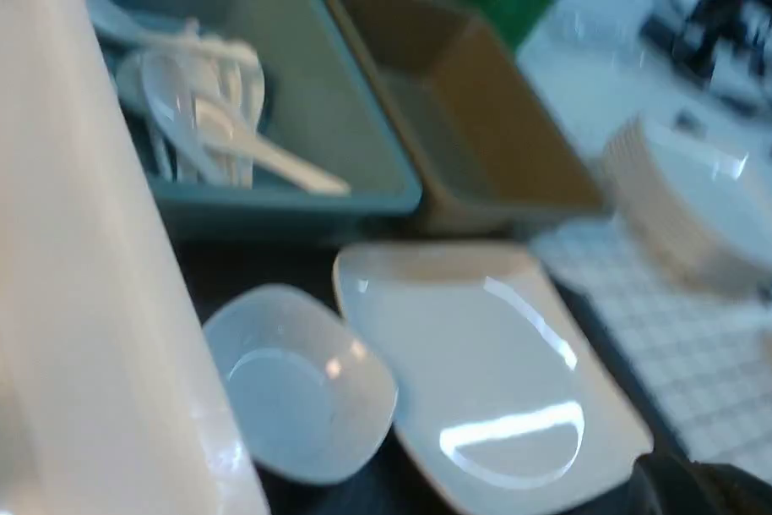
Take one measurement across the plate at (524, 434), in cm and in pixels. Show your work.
Real size ~ 23.5 cm
Edge pixels: (397, 244), (571, 507)
Size in the image = sqrt((571 - 397)**2 + (507 - 244)**2) = 315 px
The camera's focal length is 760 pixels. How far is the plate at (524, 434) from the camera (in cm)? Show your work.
Distance = focal length * real size / size in the image = 760 * 23.5 / 315 = 56.7 cm
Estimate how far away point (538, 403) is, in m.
0.597
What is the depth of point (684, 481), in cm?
10.4
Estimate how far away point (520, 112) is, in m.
0.775
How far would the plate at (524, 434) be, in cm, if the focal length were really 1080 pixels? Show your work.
Distance = focal length * real size / size in the image = 1080 * 23.5 / 315 = 80.6 cm
